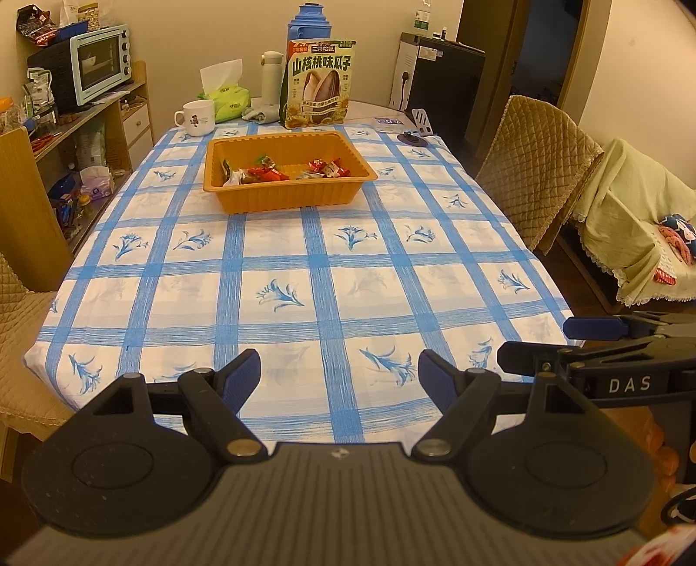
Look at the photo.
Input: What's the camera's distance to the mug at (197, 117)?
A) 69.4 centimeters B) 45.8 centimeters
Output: A)
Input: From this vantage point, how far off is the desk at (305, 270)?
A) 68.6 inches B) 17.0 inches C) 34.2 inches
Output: B)
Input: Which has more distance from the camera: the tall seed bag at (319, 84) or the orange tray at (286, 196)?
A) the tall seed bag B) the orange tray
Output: A)
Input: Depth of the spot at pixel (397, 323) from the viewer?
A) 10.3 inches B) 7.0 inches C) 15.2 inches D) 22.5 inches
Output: C)
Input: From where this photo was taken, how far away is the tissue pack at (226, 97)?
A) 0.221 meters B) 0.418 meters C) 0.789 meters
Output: C)
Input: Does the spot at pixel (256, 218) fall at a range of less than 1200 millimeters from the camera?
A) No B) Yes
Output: B)
